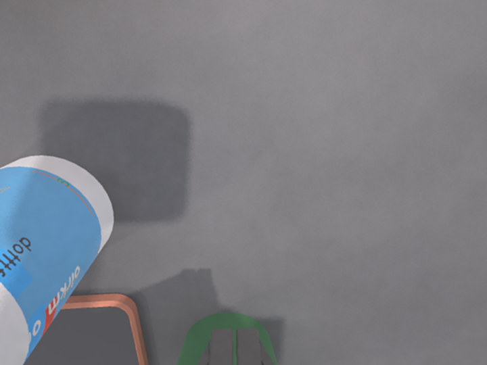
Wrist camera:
| planar end effector move to the surface at (107, 33) | 46 millimeters to the left, then 85 millimeters up |
| the phone left or right of hand | left |
| gripper advance to level with the phone | 59 millimeters |
| pre-approach gripper alignment for the surface at (381, 343) | 83 millimeters to the right, then 72 millimeters down |
| side offset from the gripper to the surface at (345, 245) | 55 millimeters to the right |
| the surface at (345, 245) range from camera | 155 millimeters |
